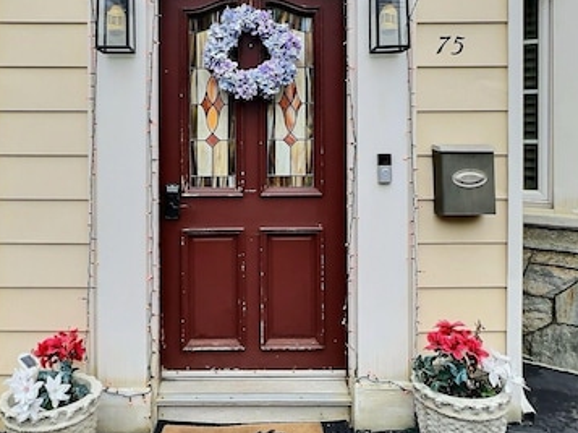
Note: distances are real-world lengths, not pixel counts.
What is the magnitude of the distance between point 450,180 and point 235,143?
1.05 meters

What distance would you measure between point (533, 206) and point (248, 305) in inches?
80.1

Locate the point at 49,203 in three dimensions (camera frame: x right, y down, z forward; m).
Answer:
(-1.16, -0.06, 2.41)

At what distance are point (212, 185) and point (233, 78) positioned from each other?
55 cm

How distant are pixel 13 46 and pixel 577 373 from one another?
3.61 meters

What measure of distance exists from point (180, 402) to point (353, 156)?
4.78 feet

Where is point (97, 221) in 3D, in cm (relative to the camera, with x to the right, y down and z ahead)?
(-91, 2, 241)

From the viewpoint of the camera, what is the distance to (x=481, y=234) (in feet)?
8.63

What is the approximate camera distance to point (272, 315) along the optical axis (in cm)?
272

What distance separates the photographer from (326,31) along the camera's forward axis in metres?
2.53

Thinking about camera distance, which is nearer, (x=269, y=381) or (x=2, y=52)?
(x=2, y=52)

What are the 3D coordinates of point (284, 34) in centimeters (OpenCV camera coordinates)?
(-3, -89, 245)

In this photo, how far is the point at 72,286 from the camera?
8.10ft

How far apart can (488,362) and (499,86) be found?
1261mm

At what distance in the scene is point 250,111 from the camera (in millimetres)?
2569

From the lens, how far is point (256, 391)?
2.65 metres

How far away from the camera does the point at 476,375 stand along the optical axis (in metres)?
2.44

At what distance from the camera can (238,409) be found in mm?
2614

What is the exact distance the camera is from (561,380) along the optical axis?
326 centimetres
